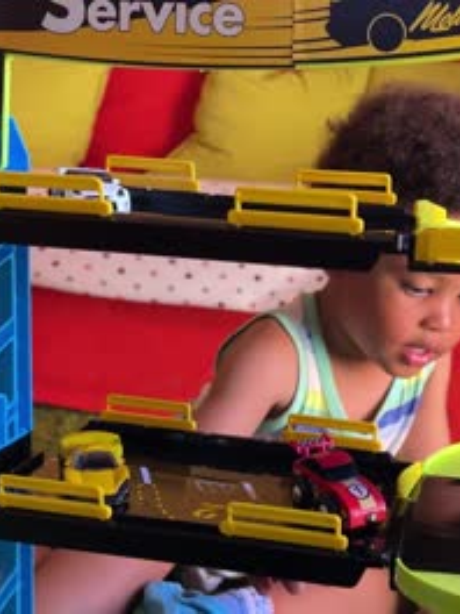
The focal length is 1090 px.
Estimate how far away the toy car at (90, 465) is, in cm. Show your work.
Opposite edges: (111, 432), (111, 510)
Real size ≈ 5.0 cm
Size in pixels = 510 − 432 = 78 px
Distance = focal length × real size ÷ size in pixels = 1090 × 5.0 ÷ 78 = 69.9 cm
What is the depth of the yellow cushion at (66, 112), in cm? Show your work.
Opposite edges: (56, 59), (56, 167)
Real size ≈ 19.6 cm
Size in pixels = 167 − 59 = 108 px
Distance = focal length × real size ÷ size in pixels = 1090 × 19.6 ÷ 108 = 197.8 cm
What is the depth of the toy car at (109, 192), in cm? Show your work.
Opposite edges: (50, 190), (130, 212)
Real size ≈ 4.9 cm
Size in pixels = √((130 − 50)² + (212 − 190)²) = 83 px
Distance = focal length × real size ÷ size in pixels = 1090 × 4.9 ÷ 83 = 64.3 cm
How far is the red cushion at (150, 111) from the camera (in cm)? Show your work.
Opposite edges: (83, 163), (203, 74)
Real size ≈ 28.3 cm
Size in pixels = √((203 − 83)² + (163 − 74)²) = 149 px
Distance = focal length × real size ÷ size in pixels = 1090 × 28.3 ÷ 149 = 207.0 cm
